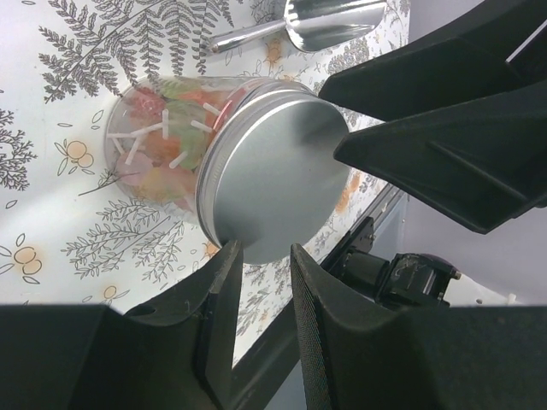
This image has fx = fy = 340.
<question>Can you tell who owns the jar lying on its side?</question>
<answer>No, I can't tell from the photo who owns the jar.</answer>
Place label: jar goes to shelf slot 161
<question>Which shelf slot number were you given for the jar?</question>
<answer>Slot 161</answer>
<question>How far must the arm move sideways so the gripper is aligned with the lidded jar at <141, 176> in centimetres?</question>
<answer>6.8 cm left.</answer>
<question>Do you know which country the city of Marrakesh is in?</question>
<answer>Morocco</answer>
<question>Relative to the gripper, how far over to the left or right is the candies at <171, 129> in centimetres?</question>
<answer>4.6 cm left.</answer>
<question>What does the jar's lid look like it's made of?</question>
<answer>Silver-coloured metal</answer>
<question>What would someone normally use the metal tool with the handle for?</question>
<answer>Scooping up dry food</answer>
